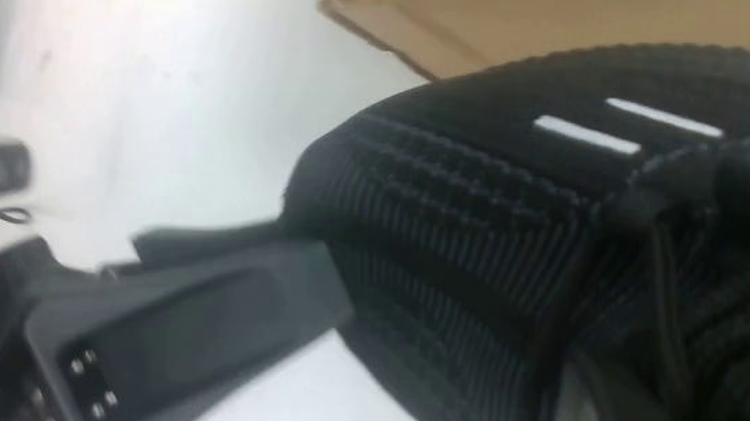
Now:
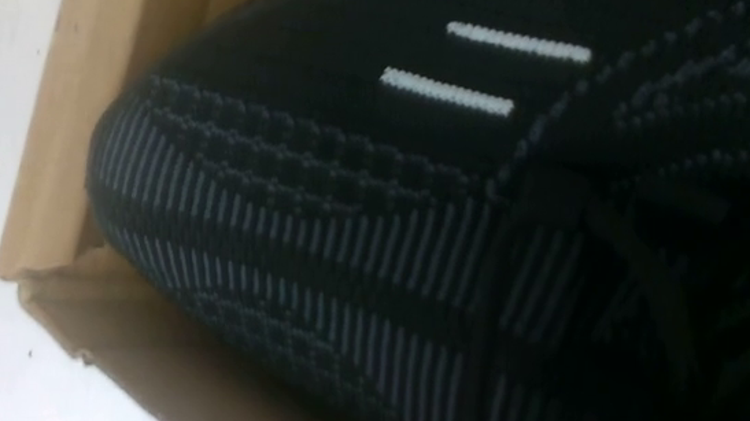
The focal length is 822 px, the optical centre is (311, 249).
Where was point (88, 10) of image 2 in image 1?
out of view
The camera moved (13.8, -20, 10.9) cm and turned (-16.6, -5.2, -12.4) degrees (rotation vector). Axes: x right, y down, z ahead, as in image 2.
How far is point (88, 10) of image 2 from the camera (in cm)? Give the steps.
Match in image 1: out of view, so can't triangulate
Estimated depth ≈ 18.8 cm
